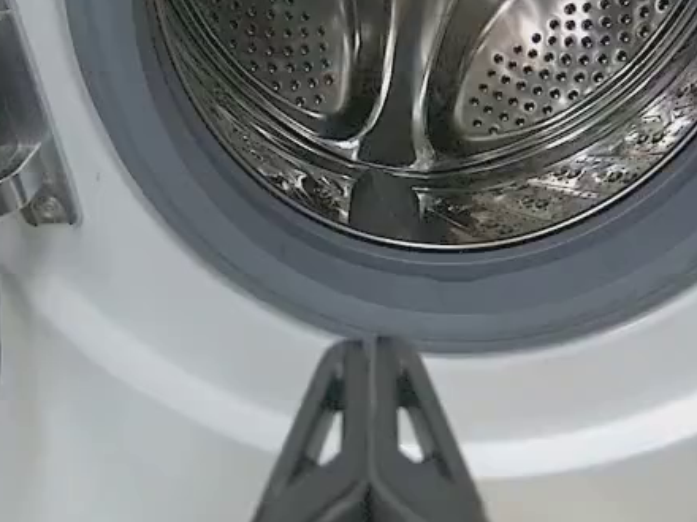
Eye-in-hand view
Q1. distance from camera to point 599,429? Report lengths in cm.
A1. 43.5 cm

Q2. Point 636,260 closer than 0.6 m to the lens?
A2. yep

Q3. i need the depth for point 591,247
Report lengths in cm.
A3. 42.6 cm

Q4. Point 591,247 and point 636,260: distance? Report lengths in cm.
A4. 4.0 cm

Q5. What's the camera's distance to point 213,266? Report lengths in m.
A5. 0.396 m

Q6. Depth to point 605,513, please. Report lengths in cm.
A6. 45.3 cm

